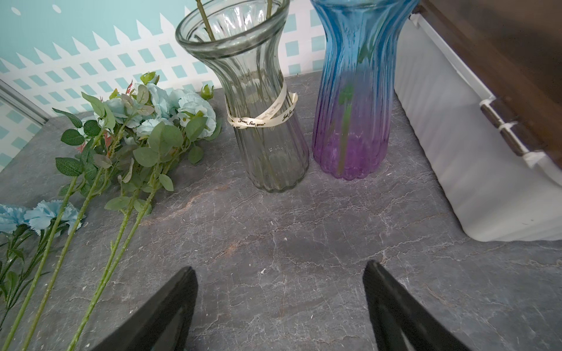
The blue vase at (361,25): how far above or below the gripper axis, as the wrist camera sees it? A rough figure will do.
113 millimeters up
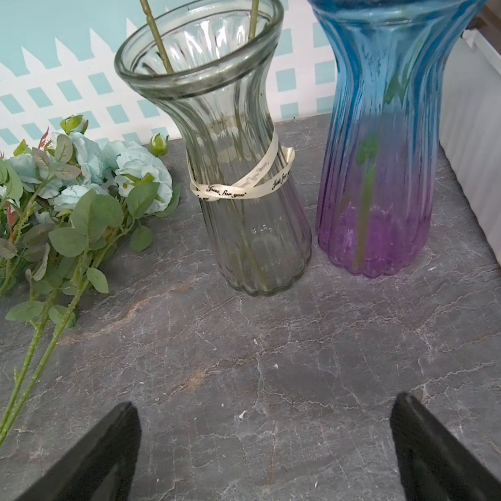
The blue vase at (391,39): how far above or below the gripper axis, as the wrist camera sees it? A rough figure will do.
112 millimeters up
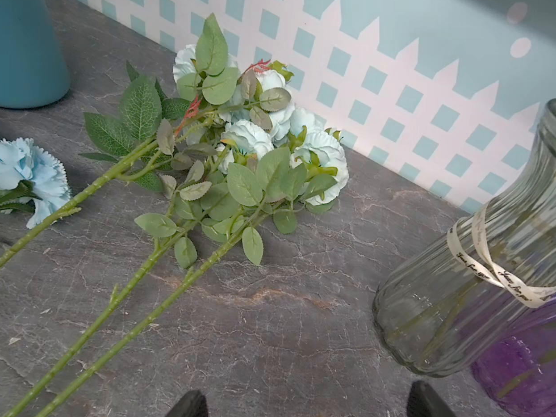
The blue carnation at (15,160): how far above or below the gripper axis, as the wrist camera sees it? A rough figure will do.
36 millimeters up
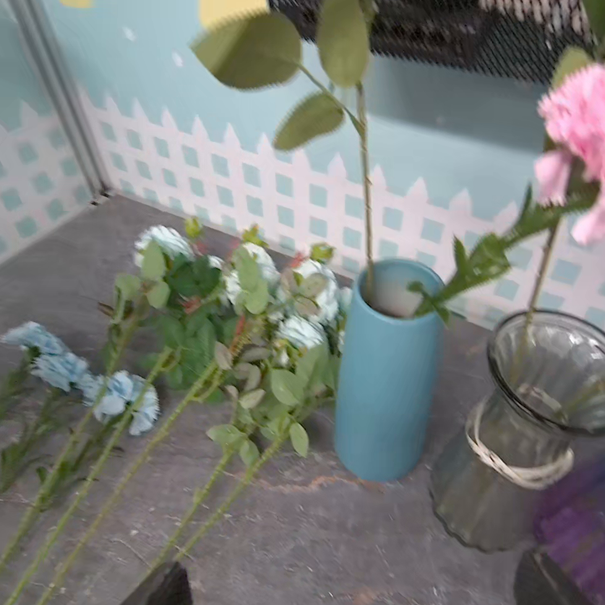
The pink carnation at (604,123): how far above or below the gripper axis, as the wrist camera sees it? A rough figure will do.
92 millimeters up
